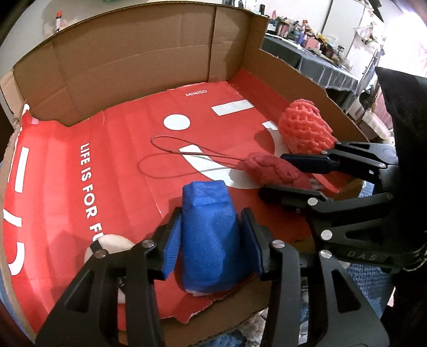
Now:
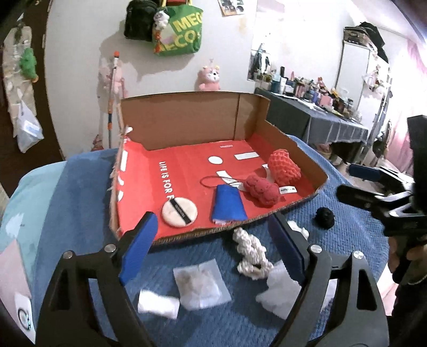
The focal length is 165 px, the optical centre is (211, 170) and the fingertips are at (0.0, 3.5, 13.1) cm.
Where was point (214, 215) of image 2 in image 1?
[184, 275]
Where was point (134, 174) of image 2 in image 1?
[39, 190]
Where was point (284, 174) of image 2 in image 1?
[315, 150]
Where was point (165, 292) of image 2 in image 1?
out of view
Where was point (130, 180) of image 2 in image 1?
[31, 209]
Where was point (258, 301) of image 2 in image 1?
out of view
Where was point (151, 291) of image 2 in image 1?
out of view
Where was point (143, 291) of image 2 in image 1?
out of view
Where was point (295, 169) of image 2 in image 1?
[331, 141]
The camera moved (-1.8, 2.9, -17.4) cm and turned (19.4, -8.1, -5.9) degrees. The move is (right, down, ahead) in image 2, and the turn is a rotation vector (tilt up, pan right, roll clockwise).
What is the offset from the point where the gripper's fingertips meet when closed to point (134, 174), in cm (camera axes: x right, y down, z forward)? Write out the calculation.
Same point in image 1: (39, 190)
Lens distortion: too large to triangulate
Depth ≈ 27.9 cm
Right of the camera ≈ -14.1 cm
Down from the camera ≈ 0.8 cm
From the fingertips = (right, down, depth) - fingertips = (-14.1, 0.8, 27.9) - (0.0, 3.5, 13.1) = (-14.1, -2.7, 14.8) cm
Between the fingers? no
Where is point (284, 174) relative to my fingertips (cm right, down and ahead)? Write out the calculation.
Same point in image 1: (315, 150)
Lens distortion: large, but it mostly cancels out here
Corrected for the turn = (315, 150) rotated by (-19.4, 8.1, 5.9) degrees = (354, 221)
Shift in x = 354 - 284 = 70 px
Pixels from centre = 354 - 211 = 143 px
Depth = (focal length · move right - pixels from centre · move ahead) / shift = (165 · (-1.8) - 143 · (-17.4)) / 70 = (-297 - (-2488.2)) / 70 = 2191.2 / 70 = 31.3 cm
Right of the camera ≈ 14.8 cm
Down from the camera ≈ 0.8 cm
From the fingertips = (right, down, depth) - fingertips = (14.8, 0.8, 31.3) - (0.0, 3.5, 13.1) = (14.8, -2.7, 18.2) cm
Between the fingers? no
